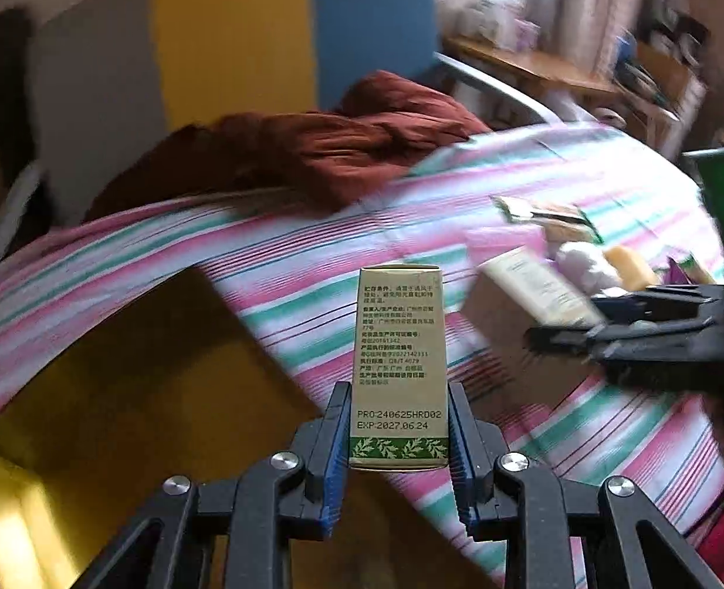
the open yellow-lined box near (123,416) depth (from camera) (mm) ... 216
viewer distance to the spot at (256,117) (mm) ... 377
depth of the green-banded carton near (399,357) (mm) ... 109
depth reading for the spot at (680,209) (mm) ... 444
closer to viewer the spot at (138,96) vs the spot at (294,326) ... spot at (294,326)
